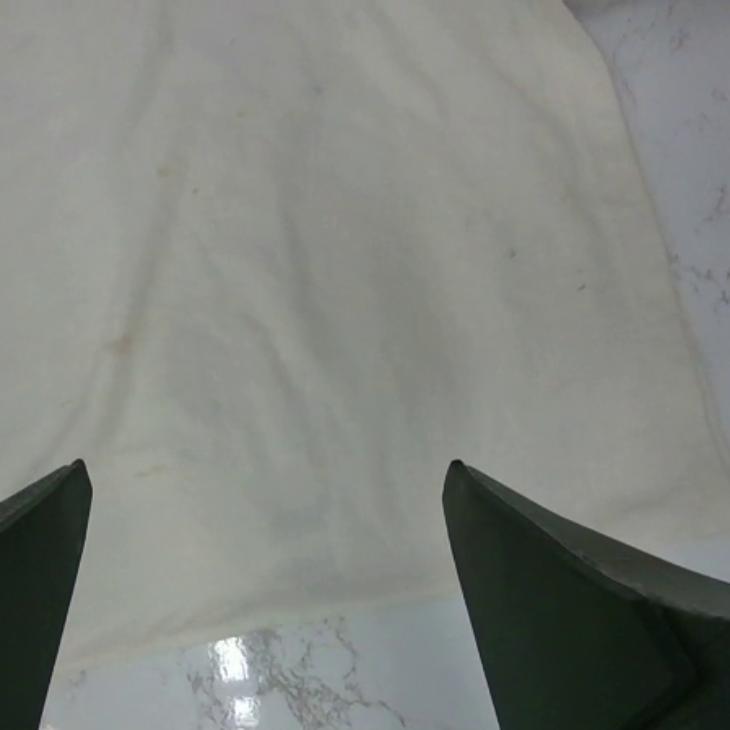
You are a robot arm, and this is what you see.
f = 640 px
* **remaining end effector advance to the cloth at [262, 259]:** 179 millimeters
